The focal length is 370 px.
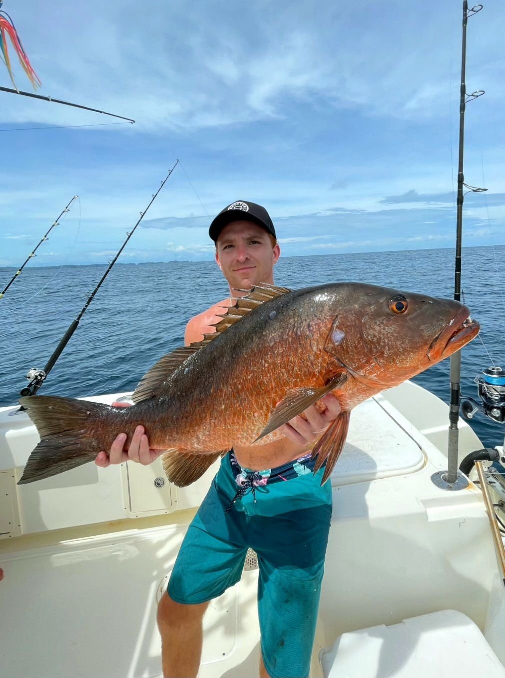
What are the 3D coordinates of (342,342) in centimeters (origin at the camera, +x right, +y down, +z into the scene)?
(42, 2, 170)

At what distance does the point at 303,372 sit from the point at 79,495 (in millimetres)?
2614

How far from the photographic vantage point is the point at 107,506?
3.33 m

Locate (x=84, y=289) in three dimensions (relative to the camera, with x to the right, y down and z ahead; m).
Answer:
(-16.46, -4.84, 35.88)

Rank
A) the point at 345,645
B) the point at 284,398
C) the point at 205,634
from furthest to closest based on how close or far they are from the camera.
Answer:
the point at 205,634 > the point at 345,645 > the point at 284,398

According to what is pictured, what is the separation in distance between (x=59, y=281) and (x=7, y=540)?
5572 cm

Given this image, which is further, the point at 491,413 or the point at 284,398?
the point at 491,413

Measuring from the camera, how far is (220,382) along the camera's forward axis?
6.29 ft

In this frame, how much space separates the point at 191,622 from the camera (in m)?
2.33

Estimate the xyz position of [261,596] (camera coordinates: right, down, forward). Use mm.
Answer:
(54, 1597, 2273)

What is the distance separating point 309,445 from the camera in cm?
235

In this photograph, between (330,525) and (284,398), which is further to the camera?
(330,525)

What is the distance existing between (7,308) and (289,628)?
1198 inches

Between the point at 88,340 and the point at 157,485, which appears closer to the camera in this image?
the point at 157,485

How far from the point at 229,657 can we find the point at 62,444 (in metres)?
2.15

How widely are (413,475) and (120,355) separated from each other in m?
11.3

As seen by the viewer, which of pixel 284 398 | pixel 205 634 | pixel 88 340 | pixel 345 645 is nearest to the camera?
pixel 284 398

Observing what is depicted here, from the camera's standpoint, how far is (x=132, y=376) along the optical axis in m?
10.5

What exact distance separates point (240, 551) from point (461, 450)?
12.8ft

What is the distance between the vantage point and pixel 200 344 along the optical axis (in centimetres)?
216

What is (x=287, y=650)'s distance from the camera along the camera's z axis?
6.86 feet

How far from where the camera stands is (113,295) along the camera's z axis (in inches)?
1214

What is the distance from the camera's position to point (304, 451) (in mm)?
2479
